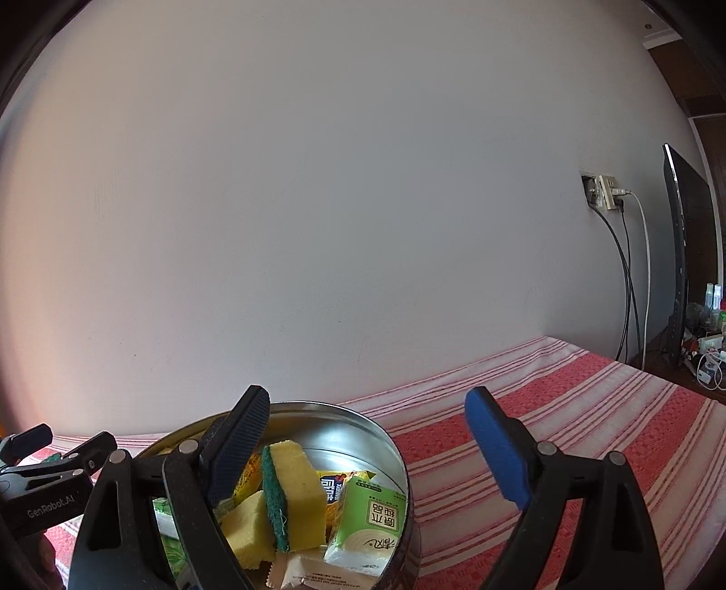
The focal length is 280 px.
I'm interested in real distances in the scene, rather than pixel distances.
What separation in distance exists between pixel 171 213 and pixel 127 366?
10.43 inches

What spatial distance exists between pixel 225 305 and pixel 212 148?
233 mm

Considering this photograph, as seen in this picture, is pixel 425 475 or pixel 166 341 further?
pixel 166 341

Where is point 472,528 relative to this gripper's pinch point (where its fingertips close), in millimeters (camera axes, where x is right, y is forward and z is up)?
(83, 28, -131)

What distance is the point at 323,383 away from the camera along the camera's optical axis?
0.399 meters

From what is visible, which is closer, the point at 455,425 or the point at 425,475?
the point at 425,475

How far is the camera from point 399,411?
0.354m

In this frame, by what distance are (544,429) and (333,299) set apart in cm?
31.2

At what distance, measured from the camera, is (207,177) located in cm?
31.5

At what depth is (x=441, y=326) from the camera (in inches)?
16.38

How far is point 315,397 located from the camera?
401mm

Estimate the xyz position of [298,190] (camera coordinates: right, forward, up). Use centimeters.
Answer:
(-8.9, 34.4, 16.4)

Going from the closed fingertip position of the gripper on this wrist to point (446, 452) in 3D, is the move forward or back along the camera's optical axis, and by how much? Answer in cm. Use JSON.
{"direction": "forward", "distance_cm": 12.6}

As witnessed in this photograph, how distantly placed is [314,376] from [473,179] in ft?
1.278

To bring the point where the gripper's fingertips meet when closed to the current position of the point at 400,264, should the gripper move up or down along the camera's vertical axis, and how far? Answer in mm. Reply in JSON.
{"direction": "up", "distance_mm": 104}

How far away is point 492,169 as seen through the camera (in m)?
0.385

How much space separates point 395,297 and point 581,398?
0.291 meters

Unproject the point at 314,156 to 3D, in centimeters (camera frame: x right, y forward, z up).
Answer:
(-6.9, 33.7, 21.5)

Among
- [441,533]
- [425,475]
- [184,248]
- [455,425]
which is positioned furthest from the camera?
[184,248]

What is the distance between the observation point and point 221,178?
0.320 m

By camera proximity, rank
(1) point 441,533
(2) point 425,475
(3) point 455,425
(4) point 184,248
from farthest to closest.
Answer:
(4) point 184,248 → (3) point 455,425 → (2) point 425,475 → (1) point 441,533

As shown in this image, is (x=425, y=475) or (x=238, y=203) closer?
(x=425, y=475)

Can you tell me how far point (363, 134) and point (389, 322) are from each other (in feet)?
0.913

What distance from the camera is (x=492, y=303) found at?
0.427 meters

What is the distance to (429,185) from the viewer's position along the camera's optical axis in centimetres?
37.3

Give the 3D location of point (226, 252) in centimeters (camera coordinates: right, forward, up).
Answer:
(-19.0, 34.2, 8.2)

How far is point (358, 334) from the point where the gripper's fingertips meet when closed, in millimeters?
266
